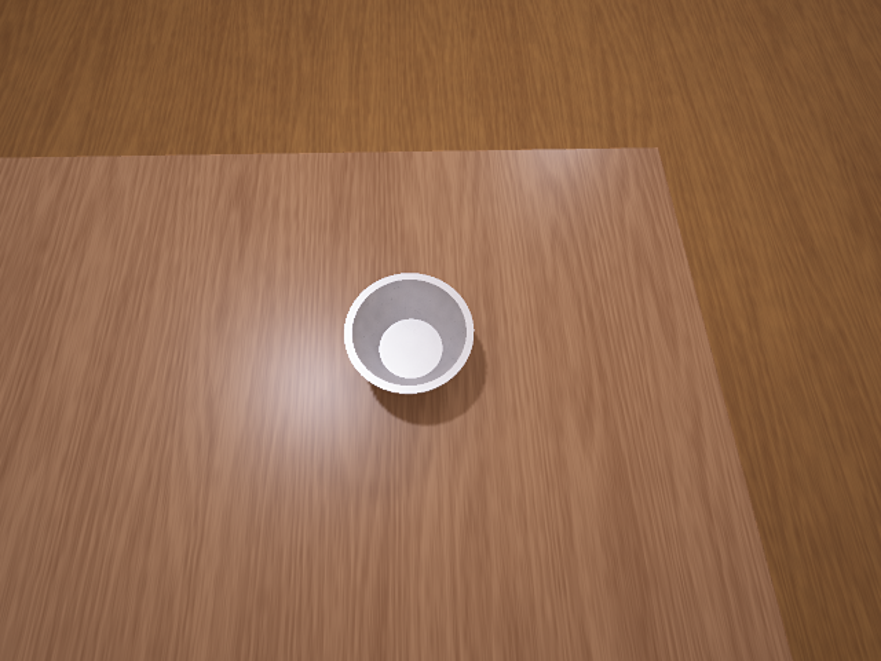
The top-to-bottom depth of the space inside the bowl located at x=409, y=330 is 3.2 cm.
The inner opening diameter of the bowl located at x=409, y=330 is 7.1 cm.
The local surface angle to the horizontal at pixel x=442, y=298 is 72 degrees.
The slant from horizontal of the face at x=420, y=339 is 0 degrees.
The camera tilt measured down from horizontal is 68 degrees.
